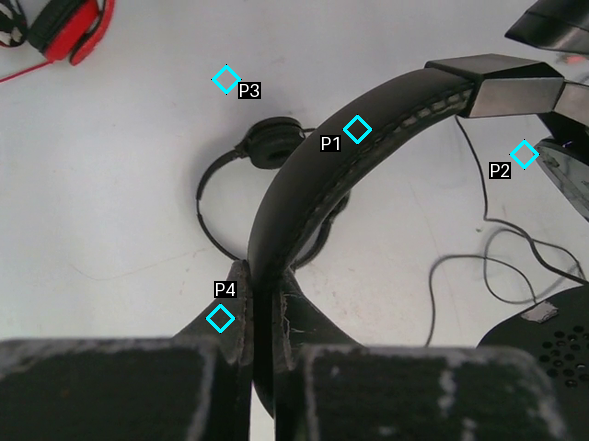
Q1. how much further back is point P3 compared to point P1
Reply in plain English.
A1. That's about 0.392 m.

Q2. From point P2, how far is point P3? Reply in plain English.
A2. I'd say 0.423 m.

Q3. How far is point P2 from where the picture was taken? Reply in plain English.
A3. I'd say 0.571 m.

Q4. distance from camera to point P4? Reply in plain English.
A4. Close to 0.088 m.

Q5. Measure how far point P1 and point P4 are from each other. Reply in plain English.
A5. Estimated: 0.058 m.

